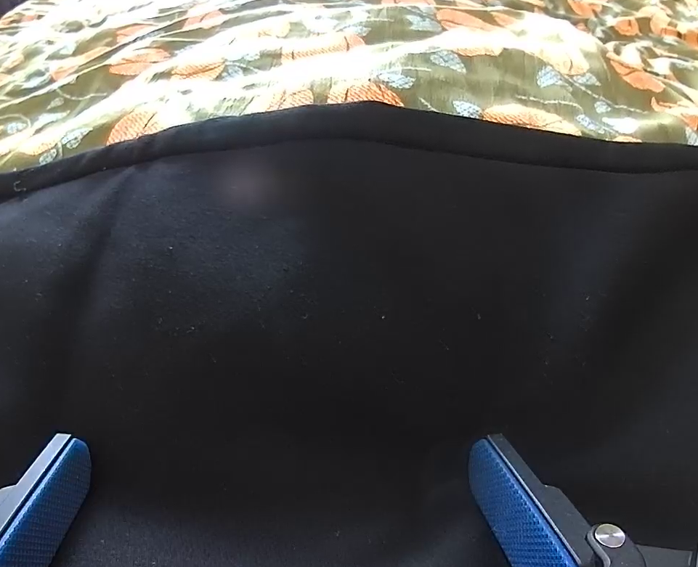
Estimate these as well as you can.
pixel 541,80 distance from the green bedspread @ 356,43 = 4 inches
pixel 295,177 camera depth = 6 inches
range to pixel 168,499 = 4 inches
